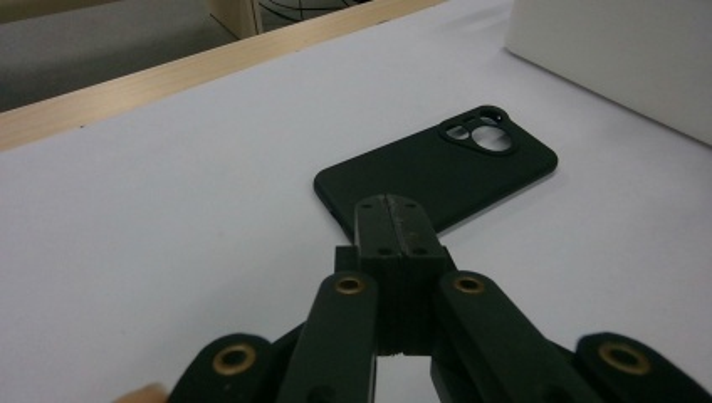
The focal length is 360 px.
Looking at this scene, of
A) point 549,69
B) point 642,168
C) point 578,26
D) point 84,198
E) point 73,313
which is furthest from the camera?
point 549,69

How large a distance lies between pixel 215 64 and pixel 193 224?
23.2 centimetres

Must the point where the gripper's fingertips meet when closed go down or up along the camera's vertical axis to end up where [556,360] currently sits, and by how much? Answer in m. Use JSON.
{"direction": "down", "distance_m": 0.016}

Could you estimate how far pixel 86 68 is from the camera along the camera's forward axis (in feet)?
5.148

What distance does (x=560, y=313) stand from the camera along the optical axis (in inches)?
7.41

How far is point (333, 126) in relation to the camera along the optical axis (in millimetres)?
285

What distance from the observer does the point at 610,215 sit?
0.234 m

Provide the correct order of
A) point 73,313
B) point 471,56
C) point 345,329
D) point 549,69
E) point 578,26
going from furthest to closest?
point 471,56 > point 549,69 > point 578,26 > point 73,313 > point 345,329

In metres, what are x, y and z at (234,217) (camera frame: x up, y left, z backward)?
(-0.010, 0.073, -0.222)

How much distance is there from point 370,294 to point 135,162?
0.803ft

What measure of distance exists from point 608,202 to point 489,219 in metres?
0.087

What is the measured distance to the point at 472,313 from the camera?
0.063m

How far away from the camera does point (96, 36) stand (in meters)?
1.769

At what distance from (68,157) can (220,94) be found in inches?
4.71

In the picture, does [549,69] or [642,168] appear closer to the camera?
[642,168]

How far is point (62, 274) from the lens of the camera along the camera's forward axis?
0.630ft

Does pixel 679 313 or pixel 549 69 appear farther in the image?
pixel 549 69

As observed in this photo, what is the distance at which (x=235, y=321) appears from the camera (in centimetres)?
17.9

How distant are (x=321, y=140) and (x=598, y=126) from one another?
22.8cm

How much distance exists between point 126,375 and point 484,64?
372 millimetres

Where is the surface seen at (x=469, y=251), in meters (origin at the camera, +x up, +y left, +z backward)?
(-0.029, -0.067, -0.212)

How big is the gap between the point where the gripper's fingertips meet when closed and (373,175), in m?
0.127

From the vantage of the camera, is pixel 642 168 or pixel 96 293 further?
pixel 642 168

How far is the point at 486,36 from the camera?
40.5 cm

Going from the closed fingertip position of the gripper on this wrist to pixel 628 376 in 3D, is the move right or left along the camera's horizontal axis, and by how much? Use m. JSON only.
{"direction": "right", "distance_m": 0.029}

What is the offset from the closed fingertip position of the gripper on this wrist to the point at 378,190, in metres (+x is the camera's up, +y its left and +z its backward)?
(0.013, -0.005, -0.116)

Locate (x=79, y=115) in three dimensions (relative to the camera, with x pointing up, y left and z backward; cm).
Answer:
(7.5, 24.0, -31.5)
